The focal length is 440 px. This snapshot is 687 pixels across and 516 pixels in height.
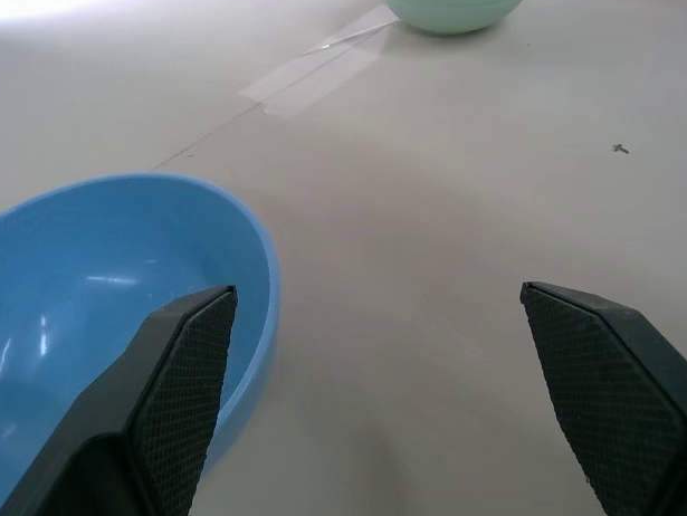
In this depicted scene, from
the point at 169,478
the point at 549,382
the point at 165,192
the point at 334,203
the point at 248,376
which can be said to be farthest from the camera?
the point at 334,203

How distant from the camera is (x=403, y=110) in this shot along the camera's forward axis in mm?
300

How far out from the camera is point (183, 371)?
0.071 m

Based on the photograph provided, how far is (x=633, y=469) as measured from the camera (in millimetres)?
66

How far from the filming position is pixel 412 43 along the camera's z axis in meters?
0.360

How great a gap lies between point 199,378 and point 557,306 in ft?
0.233

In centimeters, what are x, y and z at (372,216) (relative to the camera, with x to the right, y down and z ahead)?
(1.5, -2.2, 23.4)

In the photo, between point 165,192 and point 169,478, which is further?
point 165,192

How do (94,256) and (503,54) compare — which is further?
(503,54)

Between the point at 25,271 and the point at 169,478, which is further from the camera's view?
the point at 25,271

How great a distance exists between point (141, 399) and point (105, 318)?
163 millimetres

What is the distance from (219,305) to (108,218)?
0.442 feet

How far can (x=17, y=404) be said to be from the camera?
0.178 m

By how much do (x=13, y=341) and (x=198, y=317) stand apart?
0.523 feet

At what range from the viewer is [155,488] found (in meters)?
0.061

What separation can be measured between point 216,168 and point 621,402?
259 mm

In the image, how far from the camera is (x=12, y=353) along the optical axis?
0.605 ft

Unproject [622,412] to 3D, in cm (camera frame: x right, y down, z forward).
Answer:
(4.4, 2.4, 6.8)

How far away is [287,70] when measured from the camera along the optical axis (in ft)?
1.157

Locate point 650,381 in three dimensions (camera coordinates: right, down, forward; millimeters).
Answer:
(44, 18, 63)

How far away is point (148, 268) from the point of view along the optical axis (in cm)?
20.6

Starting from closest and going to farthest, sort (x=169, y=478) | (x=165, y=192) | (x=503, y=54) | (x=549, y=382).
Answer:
(x=169, y=478) < (x=549, y=382) < (x=165, y=192) < (x=503, y=54)

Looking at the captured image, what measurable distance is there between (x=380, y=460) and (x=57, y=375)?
0.470ft
